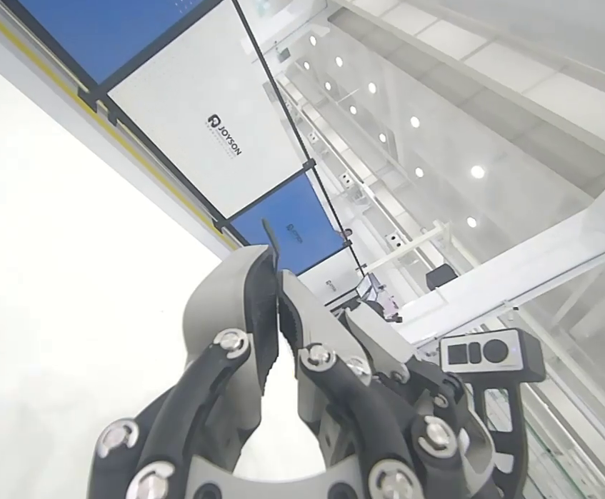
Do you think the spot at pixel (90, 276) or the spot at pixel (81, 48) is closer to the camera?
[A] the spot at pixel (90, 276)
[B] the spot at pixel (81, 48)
[A]
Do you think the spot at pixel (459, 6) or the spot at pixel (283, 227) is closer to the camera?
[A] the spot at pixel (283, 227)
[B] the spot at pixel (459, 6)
[A]
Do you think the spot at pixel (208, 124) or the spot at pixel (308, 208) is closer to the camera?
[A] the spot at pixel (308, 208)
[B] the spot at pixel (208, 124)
[B]
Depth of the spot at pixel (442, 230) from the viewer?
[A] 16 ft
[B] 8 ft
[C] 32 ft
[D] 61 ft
[A]
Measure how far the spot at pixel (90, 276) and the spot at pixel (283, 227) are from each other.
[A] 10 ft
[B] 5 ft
[A]
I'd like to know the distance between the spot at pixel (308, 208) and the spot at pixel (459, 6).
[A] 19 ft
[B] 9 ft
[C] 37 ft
[B]
